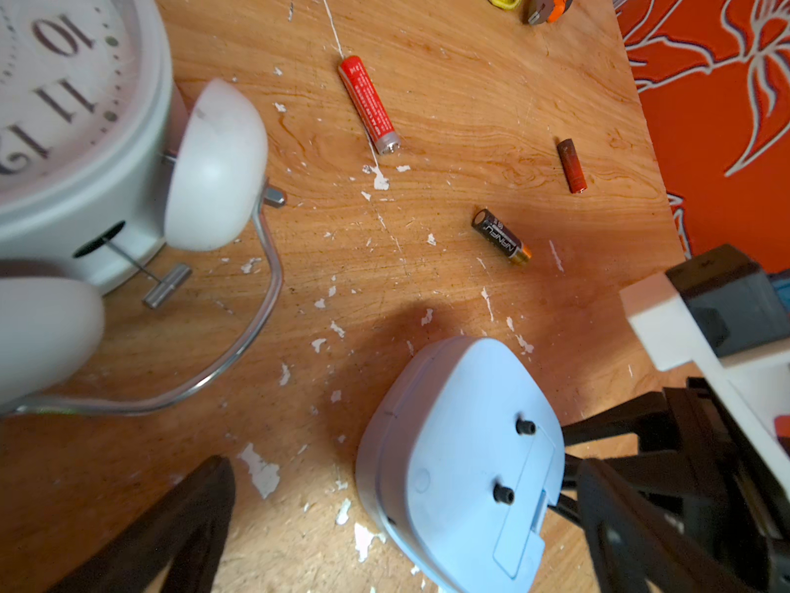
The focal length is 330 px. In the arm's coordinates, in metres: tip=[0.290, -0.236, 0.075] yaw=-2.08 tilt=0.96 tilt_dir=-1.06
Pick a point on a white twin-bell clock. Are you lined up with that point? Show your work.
White twin-bell clock: at (35, 129)
Going straight down, the gripper lands at: (330, 450)
Offset right in the picture ≈ -0.093 m
Offset up in the picture ≈ 0.073 m
Picture right, in the arm's axes = (cos(yaw), sin(yaw)) = (cos(-2.08), sin(-2.08)) = (-0.487, -0.873)
Picture up, in the arm's axes = (-sin(yaw), cos(yaw)) = (0.873, -0.487)
Move = offset right · picture right + offset up · picture up = -0.093 · (-0.487, -0.873) + 0.073 · (0.873, -0.487) = (0.109, 0.046) m
Target = tip + move = (0.290, -0.236) + (0.109, 0.046) = (0.399, -0.190) m
Distance to move = √(0.109² + 0.046²) = 0.118 m
Lined up (within 0.02 m)? 0.118 ≥ 0.02, so no
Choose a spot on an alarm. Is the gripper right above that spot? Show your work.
Alarm: at (456, 461)
Going straight down, the gripper lands at: (330, 450)
Offset right in the picture ≈ 0.036 m
Offset up in the picture ≈ -0.001 m
Picture right, in the arm's axes = (cos(yaw), sin(yaw)) = (cos(-2.08), sin(-2.08)) = (-0.487, -0.873)
Picture up, in the arm's axes = (-sin(yaw), cos(yaw)) = (0.873, -0.487)
Move = offset right · picture right + offset up · picture up = 0.036 · (-0.487, -0.873) + (-0.001) · (0.873, -0.487) = (-0.018, -0.031) m
Target = tip + move = (0.290, -0.236) + (-0.018, -0.031) = (0.272, -0.267) m
Distance to move = √((-0.018)² + (-0.031)²) = 0.036 m
Lined up (within 0.02 m)? 0.036 ≥ 0.02, so no
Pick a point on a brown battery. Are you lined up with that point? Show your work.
Brown battery: at (571, 165)
Going straight down, the gripper lands at: (330, 450)
Offset right in the picture ≈ 0.221 m
Offset up in the picture ≈ 0.218 m
Picture right, in the arm's axes = (cos(yaw), sin(yaw)) = (cos(-2.08), sin(-2.08)) = (-0.487, -0.873)
Picture up, in the arm's axes = (-sin(yaw), cos(yaw)) = (0.873, -0.487)
Move = offset right · picture right + offset up · picture up = 0.221 · (-0.487, -0.873) + 0.218 · (0.873, -0.487) = (0.083, -0.299) m
Target = tip + move = (0.290, -0.236) + (0.083, -0.299) = (0.373, -0.535) m
Distance to move = √(0.083² + (-0.299)²) = 0.310 m
Lined up (within 0.02 m)? 0.310 ≥ 0.02, so no
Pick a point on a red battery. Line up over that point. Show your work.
Red battery: at (368, 104)
Going straight down, the gripper lands at: (330, 450)
Offset right in the picture ≈ 0.003 m
Offset up in the picture ≈ 0.160 m
Picture right, in the arm's axes = (cos(yaw), sin(yaw)) = (cos(-2.08), sin(-2.08)) = (-0.487, -0.873)
Picture up, in the arm's axes = (-sin(yaw), cos(yaw)) = (0.873, -0.487)
Move = offset right · picture right + offset up · picture up = 0.003 · (-0.487, -0.873) + 0.160 · (0.873, -0.487) = (0.138, -0.081) m
Target = tip + move = (0.290, -0.236) + (0.138, -0.081) = (0.428, -0.317) m
Distance to move = √(0.138² + (-0.081)²) = 0.160 m
Lined up already (within 0.02 m)? 0.160 ≥ 0.02, so no
